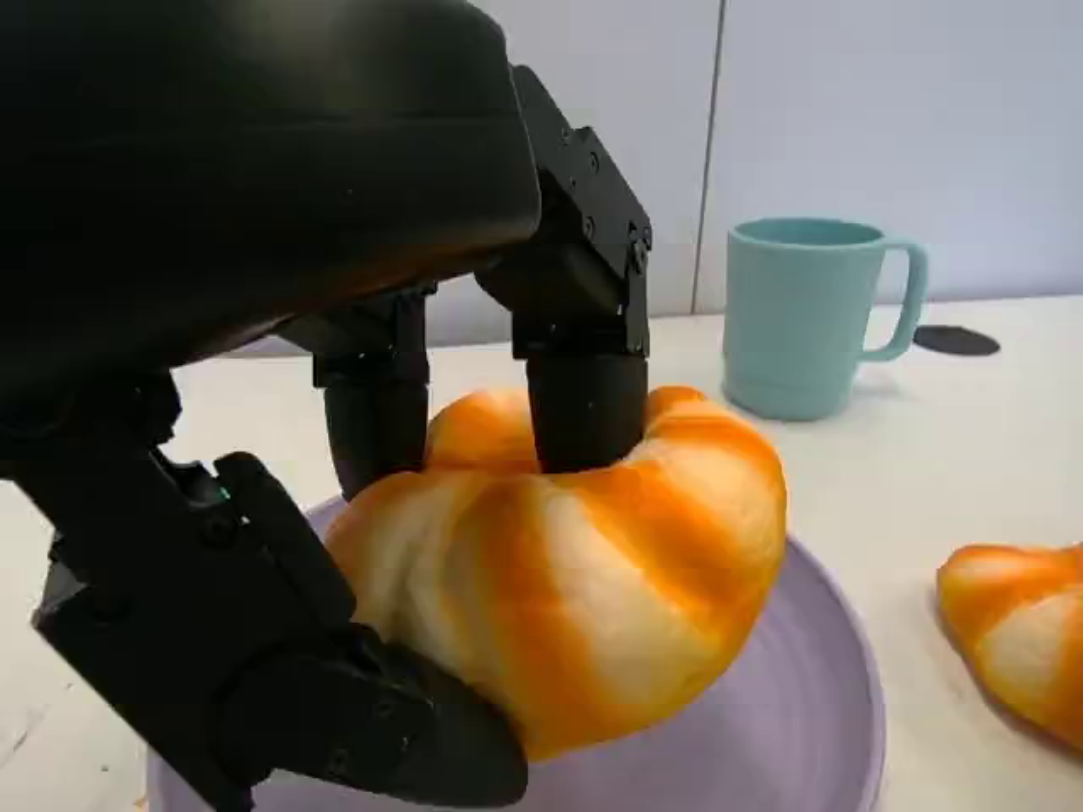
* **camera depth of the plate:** 18.7 centimeters
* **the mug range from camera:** 32.9 centimeters
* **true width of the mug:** 10.6 centimeters
